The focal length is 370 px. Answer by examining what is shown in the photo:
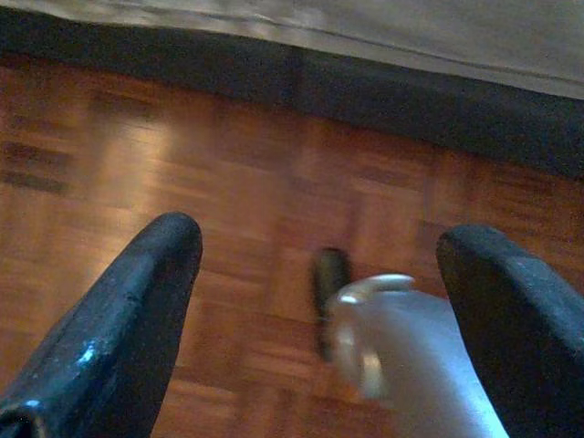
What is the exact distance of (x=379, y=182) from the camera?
0.678 meters

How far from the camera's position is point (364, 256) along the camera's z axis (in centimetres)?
67.7

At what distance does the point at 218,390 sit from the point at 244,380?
1.90 inches

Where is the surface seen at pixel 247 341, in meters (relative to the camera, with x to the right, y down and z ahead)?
(-0.081, 0.225, 0.663)

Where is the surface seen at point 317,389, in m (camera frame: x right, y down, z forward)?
(0.045, 0.314, 0.667)

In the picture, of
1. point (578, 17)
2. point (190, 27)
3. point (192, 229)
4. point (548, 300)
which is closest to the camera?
point (548, 300)

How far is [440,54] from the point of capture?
0.394 m

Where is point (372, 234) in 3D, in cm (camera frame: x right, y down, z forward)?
(14.8, 3.2, 67.7)

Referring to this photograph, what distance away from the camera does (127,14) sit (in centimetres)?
42.7

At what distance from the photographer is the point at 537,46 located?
1.178 feet

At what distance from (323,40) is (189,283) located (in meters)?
0.390

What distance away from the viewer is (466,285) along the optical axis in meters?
0.088

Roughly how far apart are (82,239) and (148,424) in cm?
68.1

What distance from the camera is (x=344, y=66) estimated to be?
446 millimetres

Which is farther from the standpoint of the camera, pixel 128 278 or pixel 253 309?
pixel 253 309

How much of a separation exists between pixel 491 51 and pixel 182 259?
0.414 metres

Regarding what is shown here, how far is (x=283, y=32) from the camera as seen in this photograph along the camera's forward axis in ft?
1.358

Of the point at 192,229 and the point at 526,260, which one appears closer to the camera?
the point at 526,260

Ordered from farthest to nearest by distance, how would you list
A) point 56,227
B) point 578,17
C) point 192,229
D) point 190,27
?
1. point 56,227
2. point 190,27
3. point 578,17
4. point 192,229

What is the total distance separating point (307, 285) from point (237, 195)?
208mm

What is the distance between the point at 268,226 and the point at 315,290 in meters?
0.144

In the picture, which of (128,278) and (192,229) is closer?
(128,278)

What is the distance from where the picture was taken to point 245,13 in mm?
398
